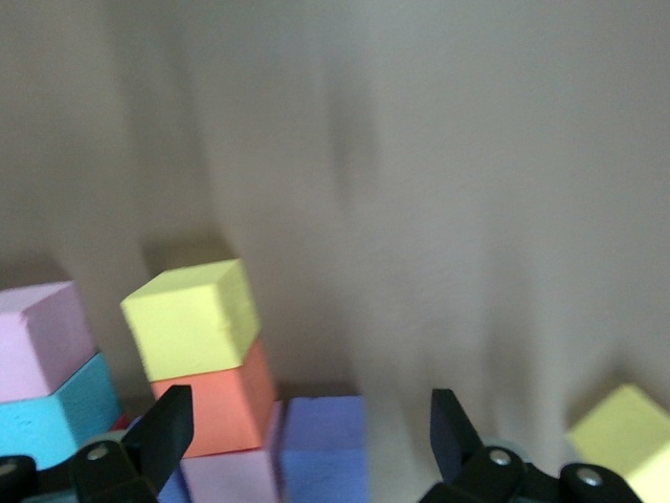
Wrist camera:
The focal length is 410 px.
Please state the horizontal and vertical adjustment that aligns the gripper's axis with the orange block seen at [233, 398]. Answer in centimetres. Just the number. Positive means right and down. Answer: -5.9, 4.1
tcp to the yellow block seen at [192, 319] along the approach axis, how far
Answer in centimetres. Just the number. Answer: 9.0
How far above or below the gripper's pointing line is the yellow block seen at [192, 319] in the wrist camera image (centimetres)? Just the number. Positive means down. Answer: -1.5
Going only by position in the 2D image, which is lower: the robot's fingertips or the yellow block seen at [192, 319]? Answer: the robot's fingertips
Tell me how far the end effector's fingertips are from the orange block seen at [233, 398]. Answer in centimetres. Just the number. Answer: 12.4
